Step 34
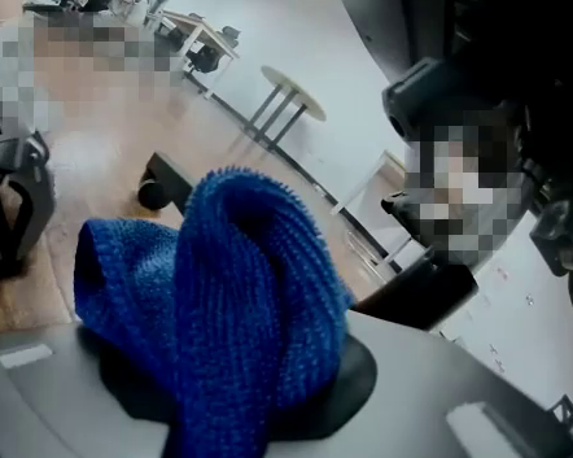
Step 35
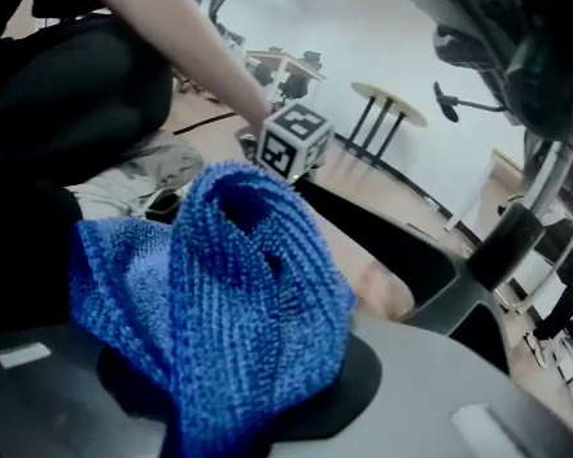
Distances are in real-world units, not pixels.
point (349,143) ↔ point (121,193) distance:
275 cm
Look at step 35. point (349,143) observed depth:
246 cm
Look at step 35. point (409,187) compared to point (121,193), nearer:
point (121,193)
